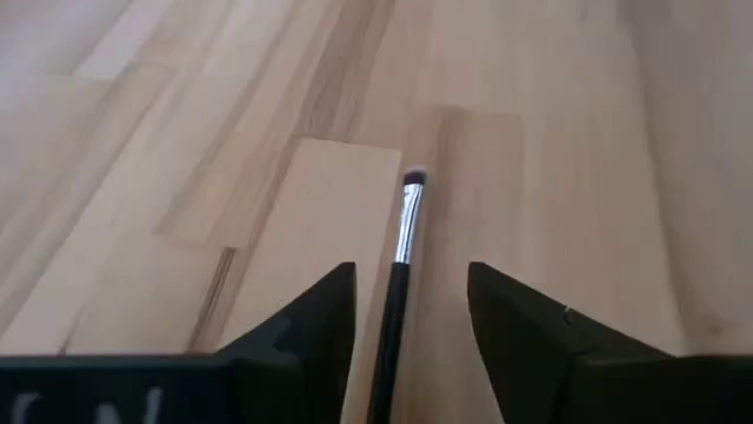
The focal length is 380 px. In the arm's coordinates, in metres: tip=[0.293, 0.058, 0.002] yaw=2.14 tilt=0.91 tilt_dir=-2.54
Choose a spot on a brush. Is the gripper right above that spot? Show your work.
Brush: at (400, 254)
Going straight down, the gripper lands at: (413, 297)
Gap right in the image ≈ -0.004 m
Gap up in the image ≈ 0.014 m
Image right, in the arm's axes = (cos(yaw), sin(yaw)) = (cos(2.14), sin(2.14)) = (-0.539, 0.842)
Image up, in the arm's axes = (-sin(yaw), cos(yaw)) = (-0.842, -0.539)
Move = gap right × image right + gap up × image up = -0.004 × (-0.539, 0.842) + 0.014 × (-0.842, -0.539) = (-0.010, -0.011) m
New position = tip + move = (0.293, 0.058) + (-0.010, -0.011) = (0.283, 0.047) m
Distance to move = √((-0.010)² + (-0.011)²) = 0.015 m
Lined up (within 0.02 m)? 0.015 < 0.02, so yes
